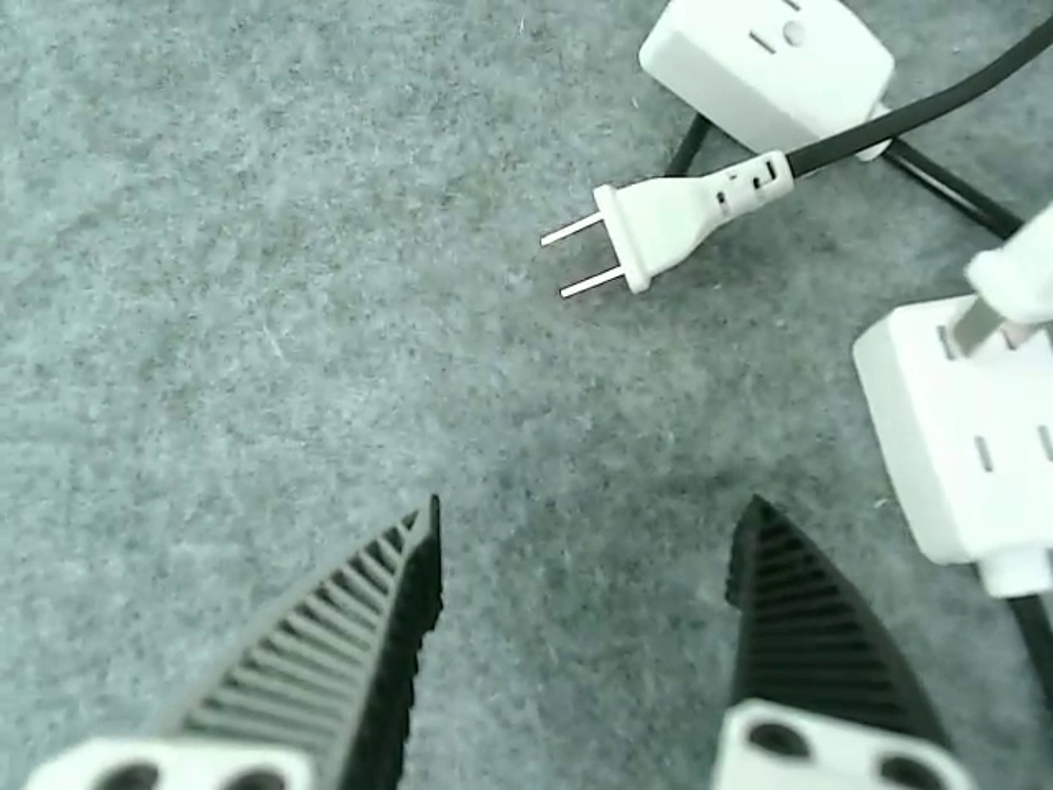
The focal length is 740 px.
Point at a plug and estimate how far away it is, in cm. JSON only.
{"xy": [783, 73], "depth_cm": 15.4}
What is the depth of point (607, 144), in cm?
18.0
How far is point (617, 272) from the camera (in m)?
0.164
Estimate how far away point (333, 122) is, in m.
0.188
